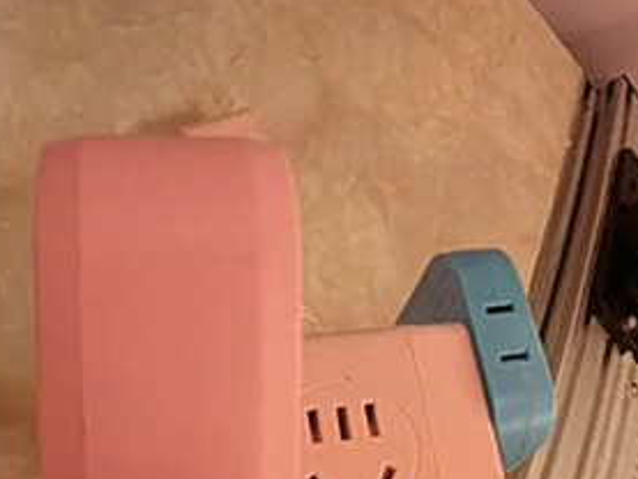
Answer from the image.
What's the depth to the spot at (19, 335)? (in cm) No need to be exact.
27 cm.
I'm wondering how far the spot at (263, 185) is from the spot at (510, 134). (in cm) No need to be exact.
49 cm.
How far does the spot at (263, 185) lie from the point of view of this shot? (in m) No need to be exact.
0.09 m.
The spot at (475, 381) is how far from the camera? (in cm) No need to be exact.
18 cm.
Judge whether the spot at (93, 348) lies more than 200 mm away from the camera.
No.
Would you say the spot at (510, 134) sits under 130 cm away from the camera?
Yes.
